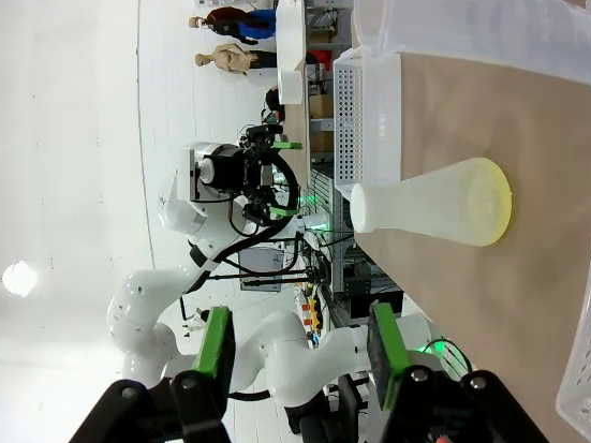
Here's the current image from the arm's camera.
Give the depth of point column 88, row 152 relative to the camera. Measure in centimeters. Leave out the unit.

388

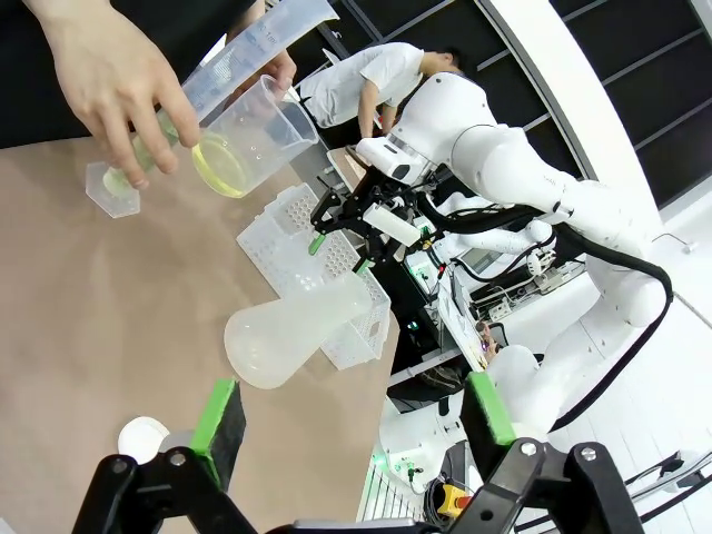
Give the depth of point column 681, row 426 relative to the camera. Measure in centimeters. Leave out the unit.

200

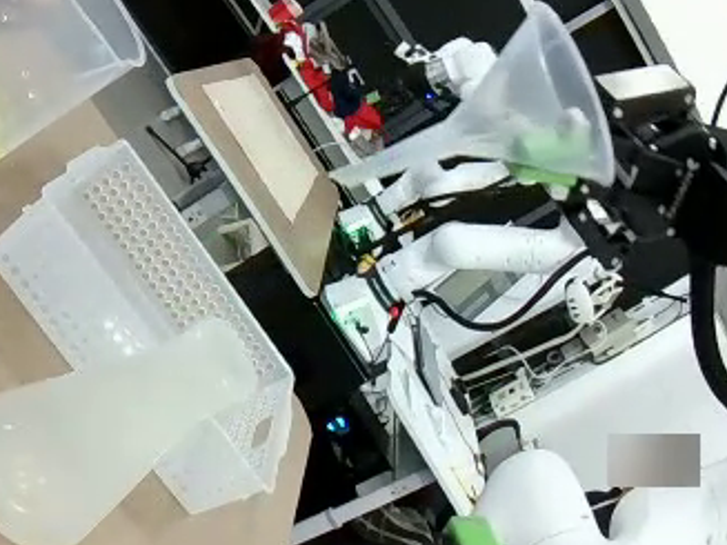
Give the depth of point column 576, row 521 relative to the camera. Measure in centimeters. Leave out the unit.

78

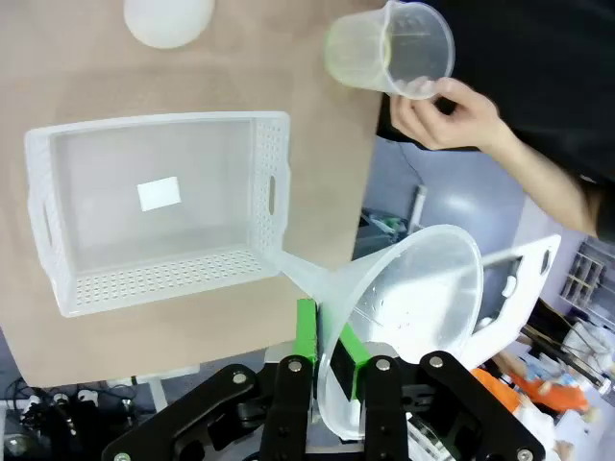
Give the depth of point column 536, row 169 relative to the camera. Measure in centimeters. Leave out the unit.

39

